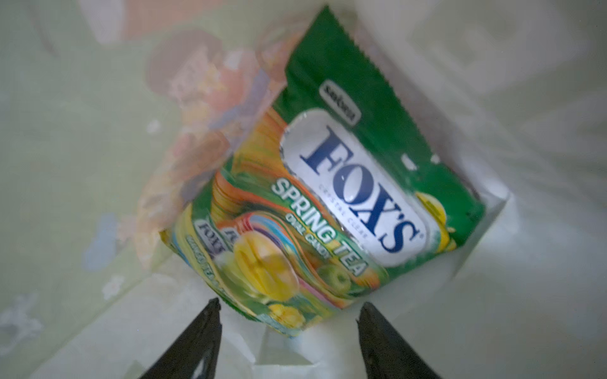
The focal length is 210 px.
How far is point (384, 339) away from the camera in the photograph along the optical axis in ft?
0.220

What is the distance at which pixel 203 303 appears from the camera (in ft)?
0.673

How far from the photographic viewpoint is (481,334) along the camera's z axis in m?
0.106

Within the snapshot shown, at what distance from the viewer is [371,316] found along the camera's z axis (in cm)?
7.7

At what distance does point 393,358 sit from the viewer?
0.200 ft

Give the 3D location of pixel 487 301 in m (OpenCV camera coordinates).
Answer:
(0.101, 0.054, 0.109)

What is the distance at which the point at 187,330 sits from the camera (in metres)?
0.073

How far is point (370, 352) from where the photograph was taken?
0.256 feet

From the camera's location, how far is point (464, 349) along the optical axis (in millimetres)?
108

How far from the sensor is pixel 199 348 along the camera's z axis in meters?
0.070
